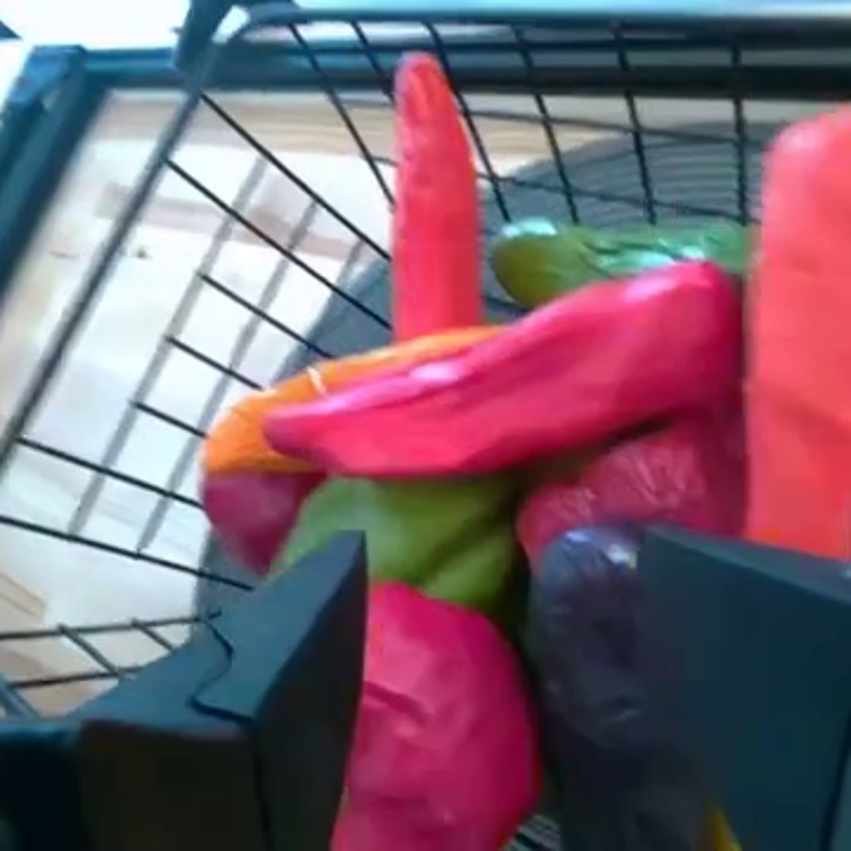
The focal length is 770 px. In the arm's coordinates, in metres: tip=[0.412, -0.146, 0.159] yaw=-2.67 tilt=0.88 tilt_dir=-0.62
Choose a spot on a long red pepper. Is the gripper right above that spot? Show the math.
Long red pepper: pixel (433, 237)
Going straight down, the gripper lands at: (615, 610)
Offset right in the image ≈ -0.056 m
Offset up in the image ≈ 0.125 m
Image right, in the arm's axes = (cos(yaw), sin(yaw)) = (cos(-2.67), sin(-2.67)) = (-0.891, -0.454)
Image up, in the arm's axes = (-sin(yaw), cos(yaw)) = (0.454, -0.891)
Move = offset right × image right + offset up × image up = -0.056 × (-0.891, -0.454) + 0.125 × (0.454, -0.891) = (0.107, -0.086) m
Target = tip + move = (0.412, -0.146) + (0.107, -0.086) = (0.519, -0.232) m
Distance to move = √(0.107² + (-0.086)²) = 0.137 m
Lined up (within 0.02 m)? 0.137 ≥ 0.02, so no
